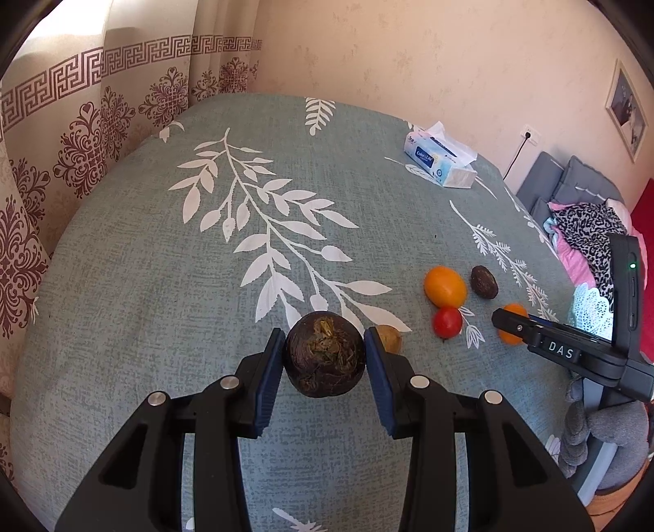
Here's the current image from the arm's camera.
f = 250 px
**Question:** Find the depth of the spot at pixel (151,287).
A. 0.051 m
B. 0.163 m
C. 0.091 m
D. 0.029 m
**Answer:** B. 0.163 m

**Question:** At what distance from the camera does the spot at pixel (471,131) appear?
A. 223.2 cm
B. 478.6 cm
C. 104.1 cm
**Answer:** C. 104.1 cm

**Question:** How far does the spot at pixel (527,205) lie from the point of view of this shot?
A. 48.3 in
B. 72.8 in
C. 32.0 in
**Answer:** A. 48.3 in

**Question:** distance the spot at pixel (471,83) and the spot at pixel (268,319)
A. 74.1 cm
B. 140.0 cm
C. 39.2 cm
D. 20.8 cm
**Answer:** B. 140.0 cm

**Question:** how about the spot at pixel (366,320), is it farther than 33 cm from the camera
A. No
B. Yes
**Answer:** A. No

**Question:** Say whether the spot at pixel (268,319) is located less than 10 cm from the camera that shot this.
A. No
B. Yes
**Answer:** A. No

